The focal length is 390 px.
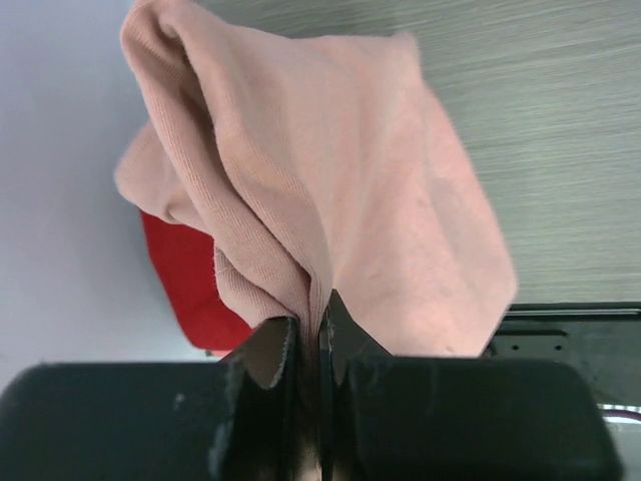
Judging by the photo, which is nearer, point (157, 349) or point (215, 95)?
point (215, 95)

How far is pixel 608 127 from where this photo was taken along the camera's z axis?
31.9cm

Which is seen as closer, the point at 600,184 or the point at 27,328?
the point at 27,328

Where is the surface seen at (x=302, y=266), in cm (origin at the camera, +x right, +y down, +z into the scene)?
(-0.5, 0.6, 10.7)

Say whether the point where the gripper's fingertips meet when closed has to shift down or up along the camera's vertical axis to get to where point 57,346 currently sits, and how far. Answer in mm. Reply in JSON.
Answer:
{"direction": "down", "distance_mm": 60}

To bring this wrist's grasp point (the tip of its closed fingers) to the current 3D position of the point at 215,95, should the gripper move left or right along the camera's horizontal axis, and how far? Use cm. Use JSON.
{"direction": "left", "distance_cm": 2.4}

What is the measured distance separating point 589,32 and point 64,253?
43.9 centimetres

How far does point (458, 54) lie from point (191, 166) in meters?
0.299

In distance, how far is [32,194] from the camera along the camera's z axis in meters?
0.279

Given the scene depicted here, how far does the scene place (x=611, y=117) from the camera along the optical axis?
0.317 metres

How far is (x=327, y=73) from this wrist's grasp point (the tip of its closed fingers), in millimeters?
86

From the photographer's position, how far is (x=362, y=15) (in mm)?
328

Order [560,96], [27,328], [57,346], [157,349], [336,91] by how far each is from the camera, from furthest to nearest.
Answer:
[157,349]
[560,96]
[57,346]
[27,328]
[336,91]

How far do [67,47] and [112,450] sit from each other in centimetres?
37.6

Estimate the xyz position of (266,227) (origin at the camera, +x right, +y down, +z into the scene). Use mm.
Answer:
(-15, -4, 106)

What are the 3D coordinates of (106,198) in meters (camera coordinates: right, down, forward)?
(-0.189, -0.039, 0.344)

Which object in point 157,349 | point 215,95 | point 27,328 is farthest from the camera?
point 157,349

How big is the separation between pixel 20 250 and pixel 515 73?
39.8 cm

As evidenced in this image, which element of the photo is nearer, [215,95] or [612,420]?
[215,95]

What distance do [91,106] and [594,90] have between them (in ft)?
1.357

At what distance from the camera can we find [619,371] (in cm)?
39.3

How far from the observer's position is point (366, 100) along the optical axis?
0.588 feet

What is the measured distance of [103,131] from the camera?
342mm

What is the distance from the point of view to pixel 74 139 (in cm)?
31.3

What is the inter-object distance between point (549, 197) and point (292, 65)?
0.987 feet

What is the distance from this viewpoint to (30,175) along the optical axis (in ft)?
0.910

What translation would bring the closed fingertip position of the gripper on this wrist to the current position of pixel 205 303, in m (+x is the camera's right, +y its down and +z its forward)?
(-0.098, 0.035, 0.195)
